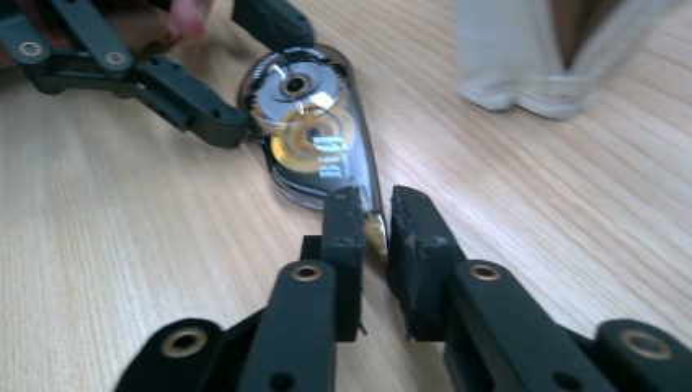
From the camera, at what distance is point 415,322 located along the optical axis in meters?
0.08

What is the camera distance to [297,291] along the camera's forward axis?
0.06 metres

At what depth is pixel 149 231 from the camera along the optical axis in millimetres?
138

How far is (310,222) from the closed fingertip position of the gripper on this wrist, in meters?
0.02

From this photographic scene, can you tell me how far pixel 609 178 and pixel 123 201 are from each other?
181 millimetres

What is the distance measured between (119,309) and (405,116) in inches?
4.94

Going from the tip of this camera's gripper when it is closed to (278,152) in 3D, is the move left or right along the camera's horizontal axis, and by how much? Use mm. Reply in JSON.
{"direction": "left", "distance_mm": 33}

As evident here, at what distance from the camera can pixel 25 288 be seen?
0.444 feet

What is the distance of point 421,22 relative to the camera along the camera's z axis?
0.560 feet

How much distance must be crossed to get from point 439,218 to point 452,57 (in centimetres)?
10.2

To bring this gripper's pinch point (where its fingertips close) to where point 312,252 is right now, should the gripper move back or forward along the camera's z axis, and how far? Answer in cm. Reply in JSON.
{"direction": "back", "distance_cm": 3.2}

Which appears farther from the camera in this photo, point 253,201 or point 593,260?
point 253,201

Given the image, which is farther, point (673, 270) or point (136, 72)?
point (136, 72)

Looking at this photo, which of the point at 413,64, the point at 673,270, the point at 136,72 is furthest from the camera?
the point at 413,64

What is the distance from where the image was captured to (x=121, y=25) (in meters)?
0.16

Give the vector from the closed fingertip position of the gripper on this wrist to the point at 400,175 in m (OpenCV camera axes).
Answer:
(0.011, -0.014, 0.015)

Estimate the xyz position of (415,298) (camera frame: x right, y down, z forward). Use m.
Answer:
(0.015, 0.021, 0.074)

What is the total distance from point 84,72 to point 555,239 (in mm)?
162

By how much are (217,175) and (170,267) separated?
4.0 centimetres

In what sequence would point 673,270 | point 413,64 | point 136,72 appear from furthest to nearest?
point 413,64, point 136,72, point 673,270

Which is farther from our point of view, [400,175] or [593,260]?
[400,175]

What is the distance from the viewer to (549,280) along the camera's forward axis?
0.10m

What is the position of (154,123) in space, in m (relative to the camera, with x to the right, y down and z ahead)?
(-0.093, -0.035, 0.172)

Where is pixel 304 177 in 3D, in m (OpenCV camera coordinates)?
(-0.014, -0.006, 0.123)

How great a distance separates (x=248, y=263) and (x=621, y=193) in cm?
12.0

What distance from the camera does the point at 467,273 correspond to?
0.07 meters

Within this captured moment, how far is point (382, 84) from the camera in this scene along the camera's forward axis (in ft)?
0.50
